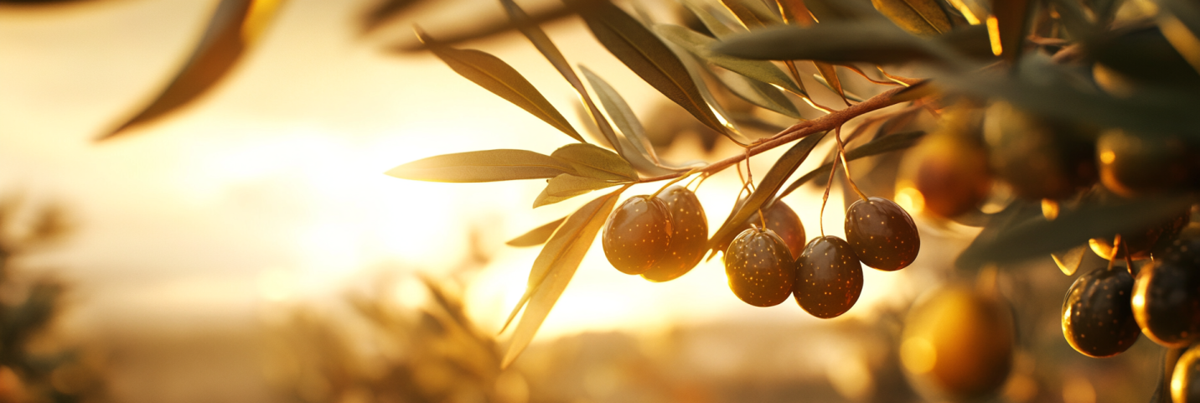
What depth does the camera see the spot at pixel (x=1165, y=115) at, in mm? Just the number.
85
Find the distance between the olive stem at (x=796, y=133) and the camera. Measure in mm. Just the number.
167
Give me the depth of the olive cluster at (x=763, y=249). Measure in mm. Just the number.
159
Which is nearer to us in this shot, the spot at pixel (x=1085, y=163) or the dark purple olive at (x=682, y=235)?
spot at pixel (x=1085, y=163)
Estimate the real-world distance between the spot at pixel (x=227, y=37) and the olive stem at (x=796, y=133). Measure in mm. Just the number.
129
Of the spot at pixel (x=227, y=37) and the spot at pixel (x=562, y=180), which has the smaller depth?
spot at pixel (x=227, y=37)
